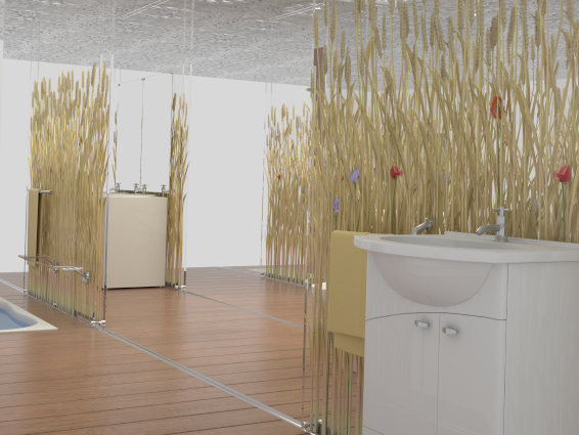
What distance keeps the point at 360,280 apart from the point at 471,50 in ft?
2.77

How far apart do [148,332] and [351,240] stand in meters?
2.99

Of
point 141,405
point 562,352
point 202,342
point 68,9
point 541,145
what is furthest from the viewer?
point 68,9

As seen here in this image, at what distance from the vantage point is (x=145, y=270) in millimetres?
7991

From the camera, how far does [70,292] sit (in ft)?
20.7

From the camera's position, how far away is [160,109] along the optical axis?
8.22m

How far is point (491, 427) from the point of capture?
2200mm

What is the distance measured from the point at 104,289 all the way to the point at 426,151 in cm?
348

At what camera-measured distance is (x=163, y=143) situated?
8145mm

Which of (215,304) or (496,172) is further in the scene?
(215,304)

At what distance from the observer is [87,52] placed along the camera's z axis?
19.9 ft

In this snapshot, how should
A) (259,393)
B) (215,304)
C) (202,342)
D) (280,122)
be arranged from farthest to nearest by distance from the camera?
(280,122), (215,304), (202,342), (259,393)

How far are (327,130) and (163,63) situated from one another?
16.7 ft

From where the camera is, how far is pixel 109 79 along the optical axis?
5.86m

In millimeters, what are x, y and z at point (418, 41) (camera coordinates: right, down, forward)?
(424, -577, 2941)

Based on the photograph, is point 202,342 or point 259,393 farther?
point 202,342

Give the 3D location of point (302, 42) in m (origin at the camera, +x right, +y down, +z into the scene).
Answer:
(0.12, -1.66, 8.52)

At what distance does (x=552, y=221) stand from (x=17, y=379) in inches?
114

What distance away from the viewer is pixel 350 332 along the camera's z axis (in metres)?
3.08

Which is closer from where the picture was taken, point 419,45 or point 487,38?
point 487,38

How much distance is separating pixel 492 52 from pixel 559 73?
276 mm

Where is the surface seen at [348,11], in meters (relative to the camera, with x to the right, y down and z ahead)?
(0.22, -0.76, 3.31)

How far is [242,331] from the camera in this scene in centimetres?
590
